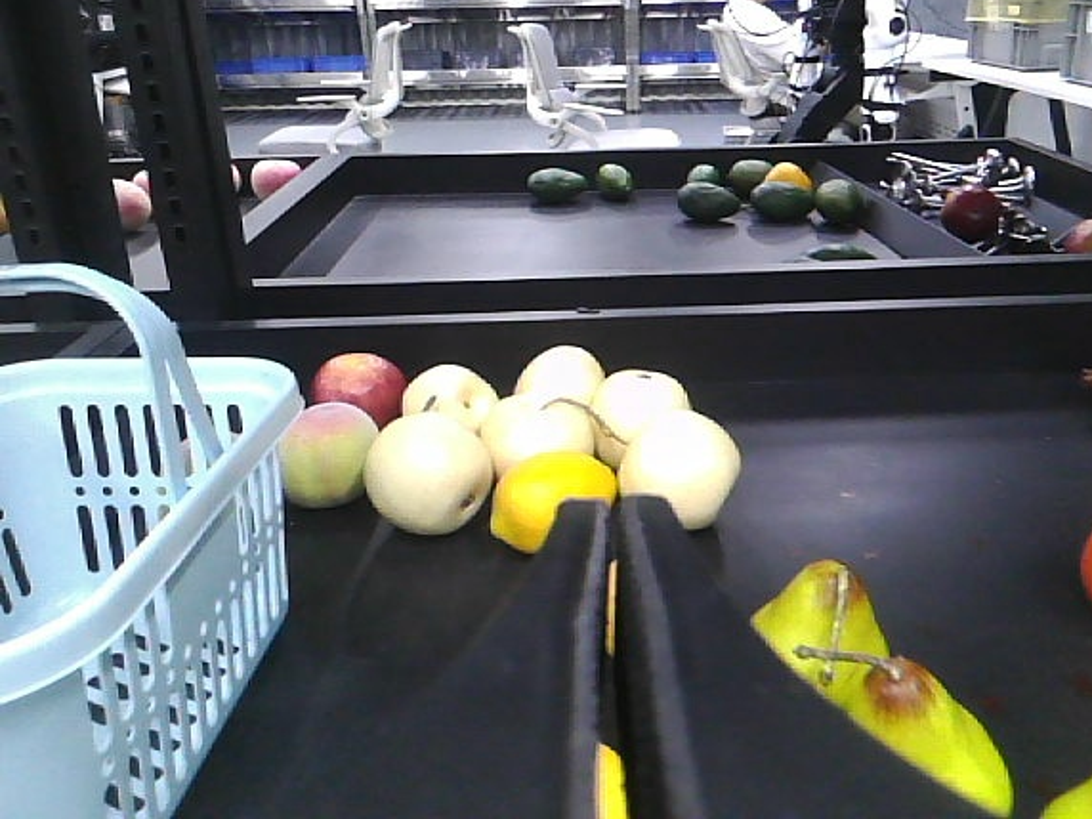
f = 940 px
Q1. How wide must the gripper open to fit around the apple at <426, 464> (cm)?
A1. I'd say 8.3 cm.

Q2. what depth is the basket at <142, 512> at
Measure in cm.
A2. Approximately 58.7 cm.

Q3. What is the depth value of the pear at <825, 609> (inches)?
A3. I'd estimate 17.7 in.

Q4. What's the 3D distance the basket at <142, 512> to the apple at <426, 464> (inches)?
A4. ~6.8 in

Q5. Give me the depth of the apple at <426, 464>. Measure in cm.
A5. It's roughly 62.4 cm from the lens.

